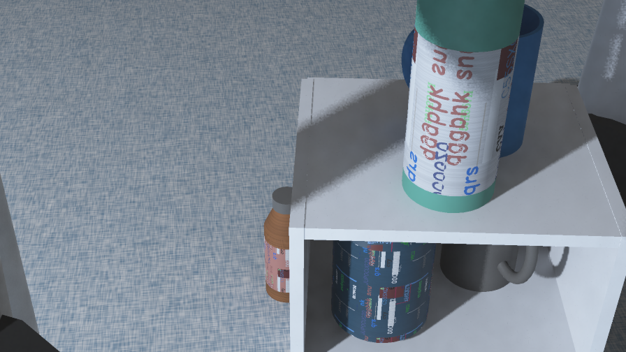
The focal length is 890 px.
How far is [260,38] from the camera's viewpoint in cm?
146.0

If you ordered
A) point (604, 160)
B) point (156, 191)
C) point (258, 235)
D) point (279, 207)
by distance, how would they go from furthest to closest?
point (156, 191), point (258, 235), point (279, 207), point (604, 160)

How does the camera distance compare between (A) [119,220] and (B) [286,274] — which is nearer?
(B) [286,274]

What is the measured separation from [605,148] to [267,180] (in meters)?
0.420

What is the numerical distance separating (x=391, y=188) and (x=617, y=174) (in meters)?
0.421

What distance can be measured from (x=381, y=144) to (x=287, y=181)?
1.510 feet

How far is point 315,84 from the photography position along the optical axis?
768 millimetres

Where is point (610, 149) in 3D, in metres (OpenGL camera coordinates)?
(0.319, 0.029, -0.956)

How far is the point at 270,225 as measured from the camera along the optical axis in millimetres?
922

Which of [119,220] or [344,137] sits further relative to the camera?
[119,220]

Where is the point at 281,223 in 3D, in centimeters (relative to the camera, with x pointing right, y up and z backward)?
(-3.3, -4.9, -91.4)

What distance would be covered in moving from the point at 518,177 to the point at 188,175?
58.4cm

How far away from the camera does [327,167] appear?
671mm

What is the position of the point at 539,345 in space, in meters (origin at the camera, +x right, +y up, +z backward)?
(0.183, -0.136, -0.719)

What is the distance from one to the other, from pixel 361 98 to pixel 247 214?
38.1 cm

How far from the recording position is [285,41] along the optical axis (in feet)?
4.760

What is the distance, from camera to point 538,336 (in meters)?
0.727

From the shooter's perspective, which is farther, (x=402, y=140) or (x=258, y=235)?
(x=258, y=235)

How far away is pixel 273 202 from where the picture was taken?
91.0 centimetres

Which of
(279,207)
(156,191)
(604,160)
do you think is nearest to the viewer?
(604,160)

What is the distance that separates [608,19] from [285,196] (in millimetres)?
375

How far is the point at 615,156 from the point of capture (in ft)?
3.142

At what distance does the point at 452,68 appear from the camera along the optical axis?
1.840 ft
